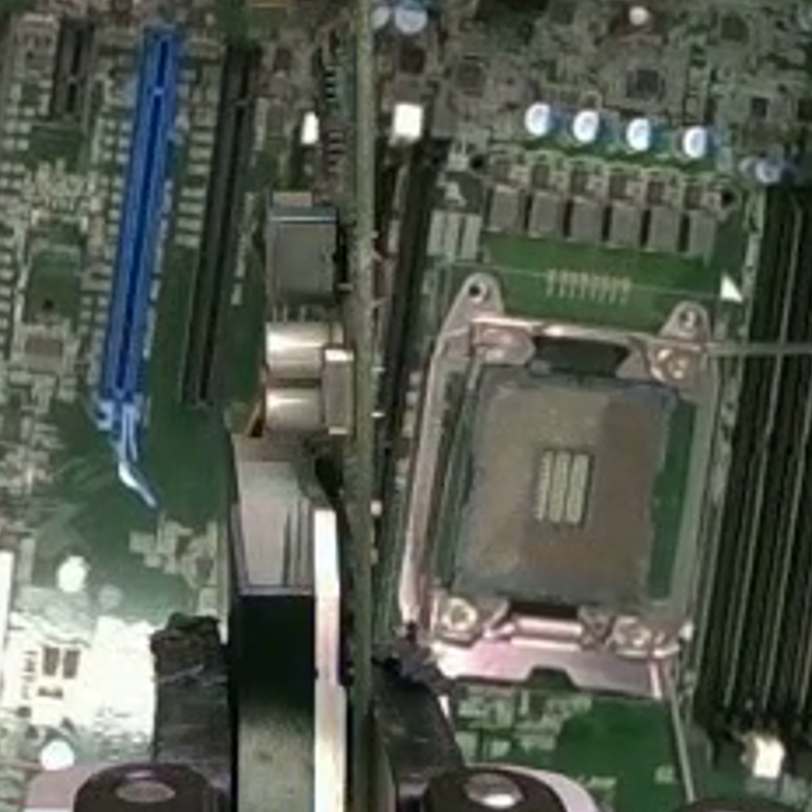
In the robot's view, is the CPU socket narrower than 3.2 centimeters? nope
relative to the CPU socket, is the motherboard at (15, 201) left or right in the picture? left
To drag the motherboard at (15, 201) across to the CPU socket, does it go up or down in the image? down
